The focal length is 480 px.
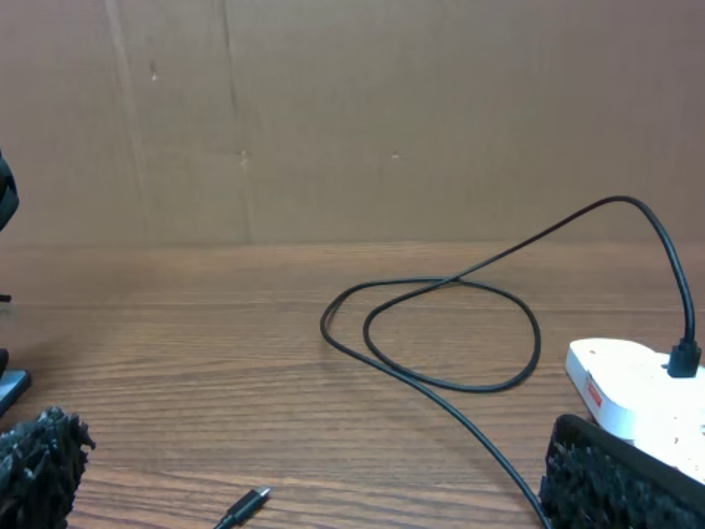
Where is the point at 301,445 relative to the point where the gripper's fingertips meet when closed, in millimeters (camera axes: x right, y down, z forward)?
(-28, 89, 230)

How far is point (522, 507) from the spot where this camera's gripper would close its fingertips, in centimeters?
23.8

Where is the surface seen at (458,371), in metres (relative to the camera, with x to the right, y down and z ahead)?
(0.085, 0.086, 0.392)

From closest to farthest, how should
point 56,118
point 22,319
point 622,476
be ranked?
point 622,476
point 22,319
point 56,118

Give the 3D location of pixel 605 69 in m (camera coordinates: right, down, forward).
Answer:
(0.276, -0.213, 0.538)

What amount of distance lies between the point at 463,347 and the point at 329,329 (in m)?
0.121

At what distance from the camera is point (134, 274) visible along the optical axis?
1.877ft

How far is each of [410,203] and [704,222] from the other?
35.4 cm

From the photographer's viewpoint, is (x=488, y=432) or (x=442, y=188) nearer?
(x=488, y=432)

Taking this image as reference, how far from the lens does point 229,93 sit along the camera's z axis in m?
0.565

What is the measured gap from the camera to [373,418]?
1.135 ft

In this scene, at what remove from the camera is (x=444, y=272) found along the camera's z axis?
1.805 ft

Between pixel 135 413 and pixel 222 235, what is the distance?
32.9 cm

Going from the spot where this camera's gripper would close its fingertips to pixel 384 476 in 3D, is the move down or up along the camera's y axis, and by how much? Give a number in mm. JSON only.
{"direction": "down", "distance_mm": 99}

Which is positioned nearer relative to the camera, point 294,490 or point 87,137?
point 294,490

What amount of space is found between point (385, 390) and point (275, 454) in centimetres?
10.0

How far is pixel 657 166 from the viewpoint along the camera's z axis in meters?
0.579

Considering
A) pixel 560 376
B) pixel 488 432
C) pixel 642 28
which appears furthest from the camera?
pixel 642 28

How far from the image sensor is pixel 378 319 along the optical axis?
1.521 ft

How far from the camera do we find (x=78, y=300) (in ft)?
1.688

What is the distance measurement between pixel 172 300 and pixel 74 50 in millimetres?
332

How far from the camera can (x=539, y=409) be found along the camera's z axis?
1.153ft

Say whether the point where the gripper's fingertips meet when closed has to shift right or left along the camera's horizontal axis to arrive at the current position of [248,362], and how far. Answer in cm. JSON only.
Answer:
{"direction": "left", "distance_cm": 8.3}

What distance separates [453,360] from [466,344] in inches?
1.04

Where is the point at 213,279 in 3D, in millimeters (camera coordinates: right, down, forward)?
(-163, 18, 549)

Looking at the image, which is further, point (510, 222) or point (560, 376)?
point (510, 222)

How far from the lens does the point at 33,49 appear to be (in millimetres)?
551
